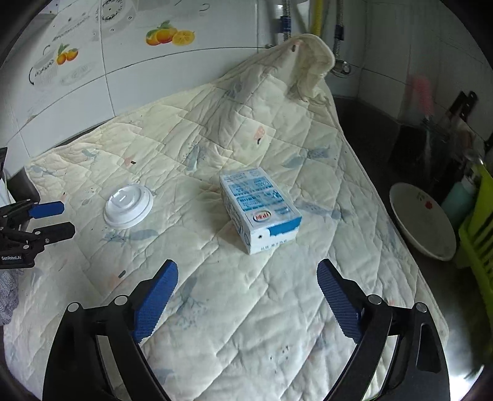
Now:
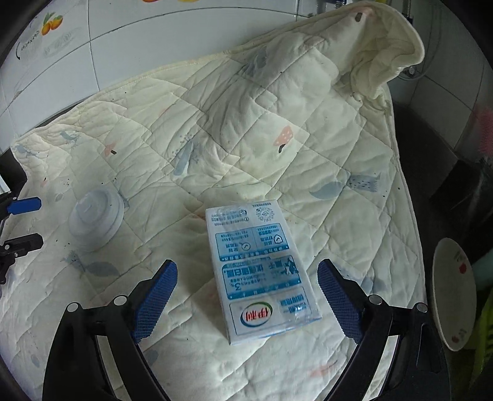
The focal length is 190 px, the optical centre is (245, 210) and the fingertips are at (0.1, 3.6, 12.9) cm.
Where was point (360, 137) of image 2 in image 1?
[311, 125]
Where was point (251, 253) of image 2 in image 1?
[252, 191]
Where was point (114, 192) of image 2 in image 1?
[142, 186]
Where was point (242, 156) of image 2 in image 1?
[234, 150]
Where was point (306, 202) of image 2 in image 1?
[281, 172]
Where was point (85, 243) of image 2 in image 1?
[123, 222]
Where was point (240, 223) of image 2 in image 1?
[242, 179]
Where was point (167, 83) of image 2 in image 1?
[173, 108]
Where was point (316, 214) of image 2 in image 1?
[290, 178]
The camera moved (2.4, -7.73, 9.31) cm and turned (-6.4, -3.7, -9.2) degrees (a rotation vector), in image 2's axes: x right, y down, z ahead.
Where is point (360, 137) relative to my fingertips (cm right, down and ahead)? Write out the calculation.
Same point in image 1: (311, 125)
Lens distortion: large, but it has little effect on this depth
With the camera's turn undone = (311, 125) rotated by (6.4, 3.7, 9.2) degrees = (345, 109)
Parallax in y = 109 - 137 = -28 px
Pixels from centre = 109 - 210 = -101 px
Depth = (focal length * move down - pixels from centre * move ahead) / parallax = (190 * (-7.73) - (-101) * 9.31) / (-28) = (-1468.7 - (-940.31)) / (-28) = -528.39 / (-28) = 18.9 cm
Right of the camera ~ 14.0 cm
Down from the camera ~ -8.9 cm
Offset = (right, down, depth) - fingertips = (14.0, -8.9, 18.9) - (0.1, 3.6, 12.9) = (13.9, -12.5, 6.0) cm
Between the fingers? no
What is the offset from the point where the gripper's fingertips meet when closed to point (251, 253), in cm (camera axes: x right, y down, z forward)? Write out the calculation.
Same point in image 1: (252, 191)
Lens distortion: small
With the camera's turn undone = (252, 191) rotated by (6.4, 3.7, 9.2) degrees = (269, 172)
Parallax in y = 172 - 253 = -81 px
Pixels from centre = 172 - 210 = -38 px
Depth = (focal length * move down - pixels from centre * move ahead) / parallax = (190 * (-7.73) - (-38) * 9.31) / (-81) = (-1468.7 - (-353.78)) / (-81) = -1114.92 / (-81) = 13.8 cm
Right of the camera = (x - centre x) * depth / focal length = (251 - 245) * 13.8 / 190 = 0.4 cm
Down from the camera = (y - centre y) * depth / focal length = (253 - 210) * 13.8 / 190 = 3.1 cm
Offset = (right, down, depth) - fingertips = (0.4, 3.1, 13.8) - (0.1, 3.6, 12.9) = (0.3, -0.5, 0.9) cm
Between the fingers? maybe
